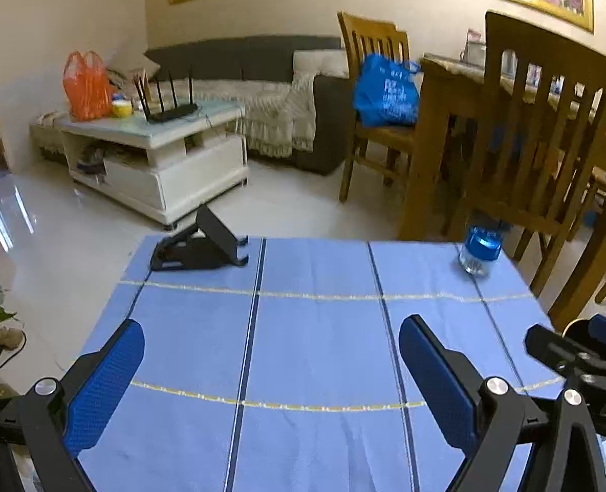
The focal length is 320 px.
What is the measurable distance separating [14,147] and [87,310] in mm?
2421

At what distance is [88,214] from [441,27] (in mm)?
2528

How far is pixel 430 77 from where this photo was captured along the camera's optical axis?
718mm

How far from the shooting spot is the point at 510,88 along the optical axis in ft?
1.964

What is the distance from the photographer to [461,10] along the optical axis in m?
1.496

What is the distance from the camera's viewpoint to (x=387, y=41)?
4.167 feet

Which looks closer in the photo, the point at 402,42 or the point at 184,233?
the point at 184,233

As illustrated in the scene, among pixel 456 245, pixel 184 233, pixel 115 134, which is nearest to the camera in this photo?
pixel 184 233

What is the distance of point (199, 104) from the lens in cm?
140.2

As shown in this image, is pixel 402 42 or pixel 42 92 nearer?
pixel 402 42

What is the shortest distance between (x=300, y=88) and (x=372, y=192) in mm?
676

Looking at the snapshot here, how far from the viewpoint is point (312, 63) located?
6.179ft

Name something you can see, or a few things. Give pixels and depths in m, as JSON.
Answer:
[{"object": "dining table", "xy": [524, 111], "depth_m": 0.609}, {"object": "dark grey sofa", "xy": [247, 57], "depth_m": 2.171}, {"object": "white coffee table", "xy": [160, 147], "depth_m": 1.157}]

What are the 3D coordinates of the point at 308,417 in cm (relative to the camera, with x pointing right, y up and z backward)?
(0.9, -16.3, -26.8)

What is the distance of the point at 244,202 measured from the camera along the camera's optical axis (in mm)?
1502

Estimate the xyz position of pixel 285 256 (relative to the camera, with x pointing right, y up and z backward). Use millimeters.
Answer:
(-26, -16, -464)

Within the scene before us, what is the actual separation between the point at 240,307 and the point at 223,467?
19.9cm

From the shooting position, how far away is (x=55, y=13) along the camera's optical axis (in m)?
1.628
